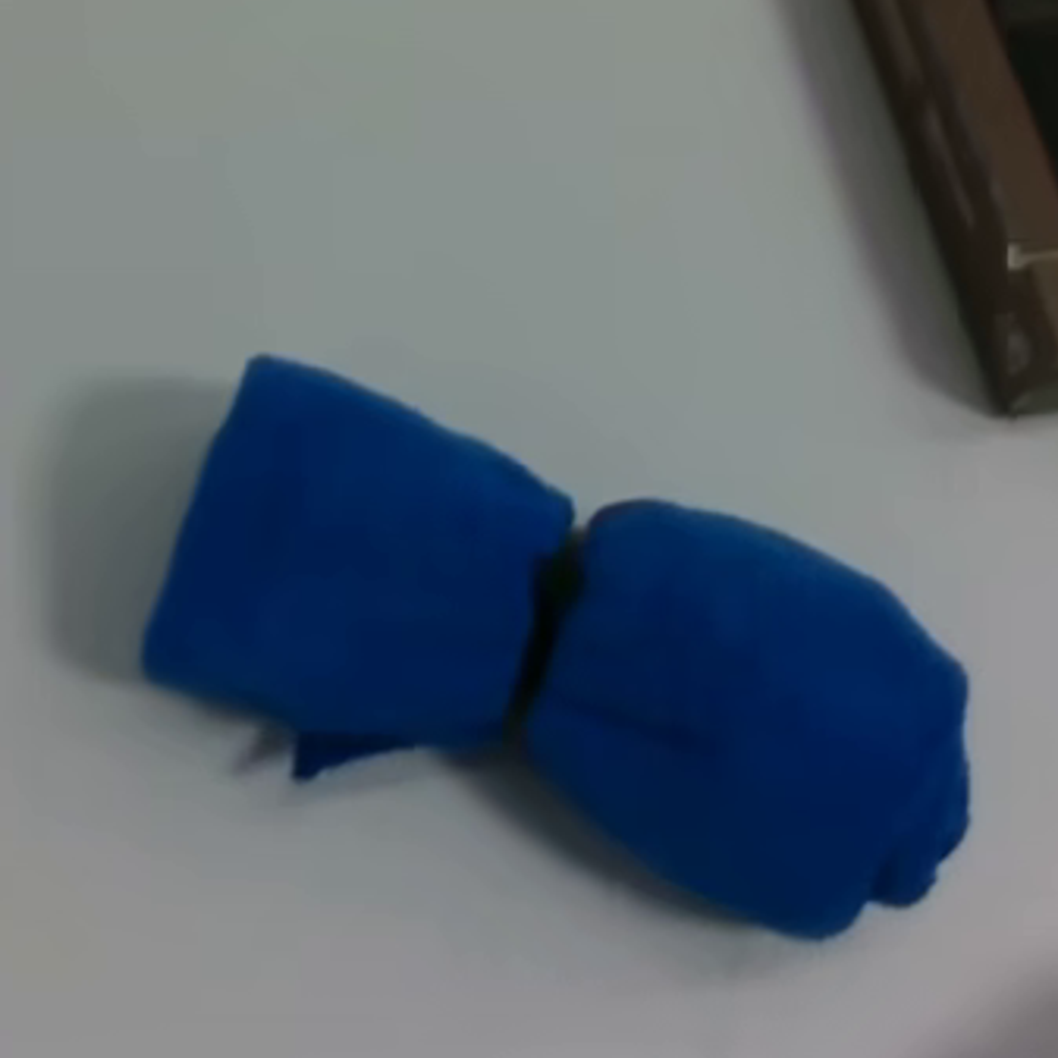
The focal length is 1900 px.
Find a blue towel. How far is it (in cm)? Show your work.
Pixel: (384, 588)
Edges: (184, 529), (966, 806)
Size in pixels = √((966 − 184)² + (806 − 529)²) = 830 px
Actual size ≈ 15.1 cm
Distance from the camera = focal length × actual size / size in pixels = 1900 × 15.1 / 830 = 34.6 cm
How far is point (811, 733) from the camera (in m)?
0.340
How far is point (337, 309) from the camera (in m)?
0.426
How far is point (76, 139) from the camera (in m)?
0.440
